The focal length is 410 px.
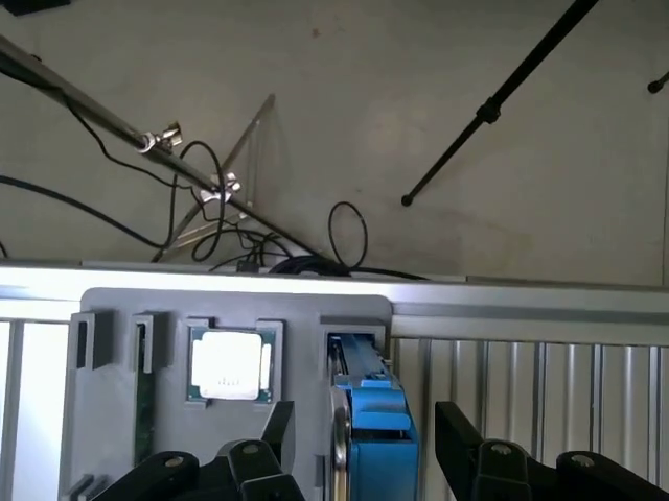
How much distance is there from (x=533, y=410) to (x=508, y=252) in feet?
3.011

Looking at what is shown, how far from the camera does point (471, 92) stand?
1147mm

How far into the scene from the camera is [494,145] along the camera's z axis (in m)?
1.138

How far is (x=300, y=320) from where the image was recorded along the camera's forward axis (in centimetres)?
27.3

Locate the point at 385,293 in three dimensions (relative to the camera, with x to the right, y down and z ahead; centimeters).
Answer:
(3.5, 2.6, 28.0)

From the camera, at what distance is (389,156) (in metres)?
1.131

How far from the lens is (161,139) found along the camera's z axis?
0.461m

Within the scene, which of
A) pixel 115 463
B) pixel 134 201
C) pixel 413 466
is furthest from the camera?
pixel 134 201

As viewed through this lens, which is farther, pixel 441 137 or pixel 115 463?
pixel 441 137

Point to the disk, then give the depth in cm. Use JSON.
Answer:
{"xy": [369, 391], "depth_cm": 12.4}

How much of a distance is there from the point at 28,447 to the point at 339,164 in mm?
958

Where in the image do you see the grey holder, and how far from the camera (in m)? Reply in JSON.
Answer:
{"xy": [115, 419], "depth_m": 0.269}

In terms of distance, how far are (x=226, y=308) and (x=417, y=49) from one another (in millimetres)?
1115

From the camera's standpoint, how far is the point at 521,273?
1.122 meters

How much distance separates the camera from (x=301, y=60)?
1138 mm

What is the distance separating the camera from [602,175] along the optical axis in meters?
1.138

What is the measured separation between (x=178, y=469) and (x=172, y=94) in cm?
122.3

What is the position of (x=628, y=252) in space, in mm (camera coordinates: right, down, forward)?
(820, -9, 1130)
